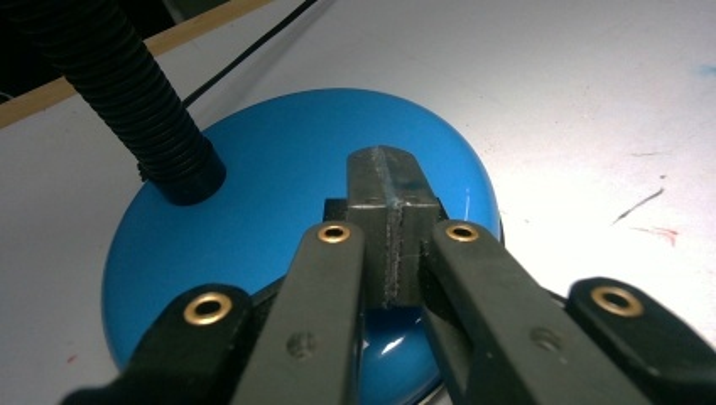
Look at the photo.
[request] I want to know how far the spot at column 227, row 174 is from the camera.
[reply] 14 cm
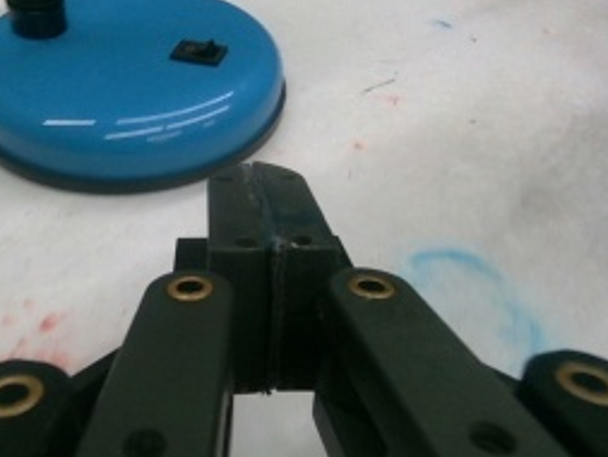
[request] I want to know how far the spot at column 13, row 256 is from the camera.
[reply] 16 cm
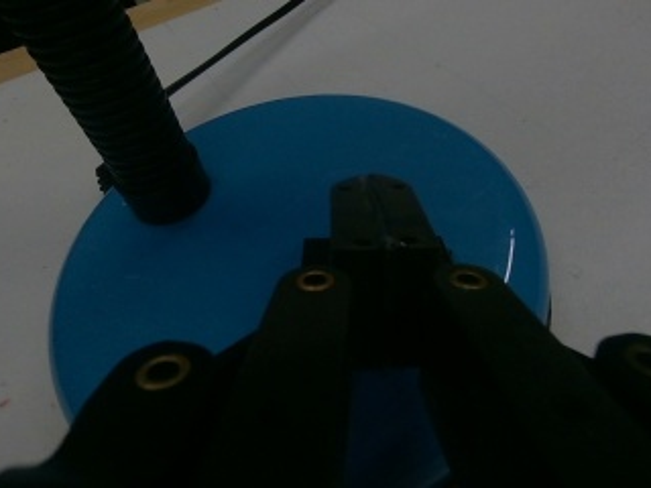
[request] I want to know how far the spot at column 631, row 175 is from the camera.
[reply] 15 cm
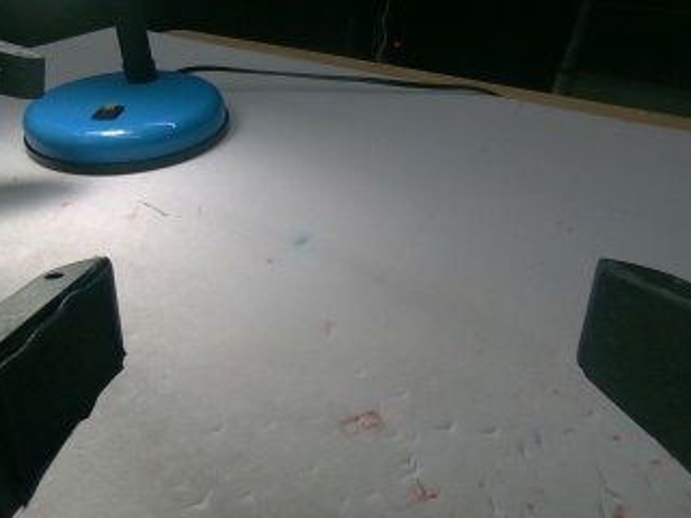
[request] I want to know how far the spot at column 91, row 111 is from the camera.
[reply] 30 cm
